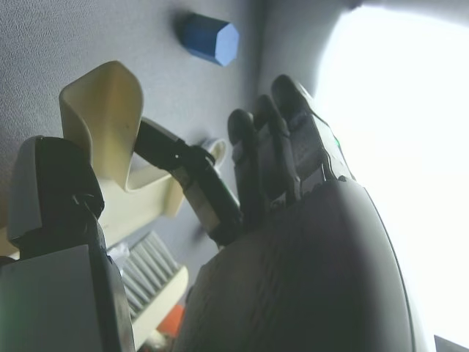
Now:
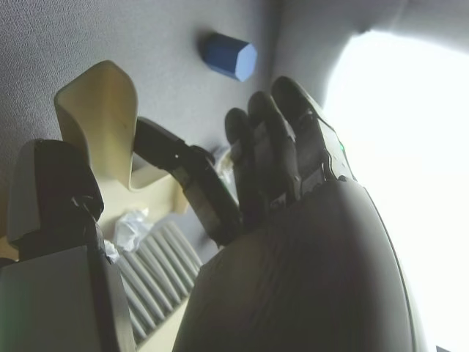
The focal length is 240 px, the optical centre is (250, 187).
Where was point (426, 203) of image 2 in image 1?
[425, 190]
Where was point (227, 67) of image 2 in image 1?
[207, 50]
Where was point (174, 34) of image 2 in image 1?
[145, 15]
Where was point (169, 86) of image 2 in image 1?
[144, 73]
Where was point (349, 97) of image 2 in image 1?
[342, 81]
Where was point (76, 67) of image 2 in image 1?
[32, 51]
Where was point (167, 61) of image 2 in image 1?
[139, 45]
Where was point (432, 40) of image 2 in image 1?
[427, 13]
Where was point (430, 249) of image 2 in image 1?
[430, 237]
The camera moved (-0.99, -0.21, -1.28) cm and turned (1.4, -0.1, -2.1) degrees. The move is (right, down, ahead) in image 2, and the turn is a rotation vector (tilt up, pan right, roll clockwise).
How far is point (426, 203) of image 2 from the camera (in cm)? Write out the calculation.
Same point in image 1: (425, 190)
Lens distortion: small
Corrected for the turn = (425, 190) rotated by (-1.4, 0.1, 2.1) degrees = (425, 202)
Shift in x = 425 - 426 = -1 px, too small to triangulate
Depth by eye ~ 31.5 cm
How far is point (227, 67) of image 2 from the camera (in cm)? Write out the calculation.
Same point in image 1: (207, 50)
Lens distortion: small
Corrected for the turn = (207, 50) rotated by (-1.4, 0.1, 2.1) degrees = (213, 56)
Shift in x = 213 - 227 = -14 px
Pixels from centre = 213 - 250 = -37 px
Depth = (focal length * move right - pixels from centre * move ahead) / shift = (240 * (-0.99) - (-37) * (-1.28)) / (-14) = (-237.6 - 47.36) / (-14) = -284.96 / (-14) = 20.4 cm
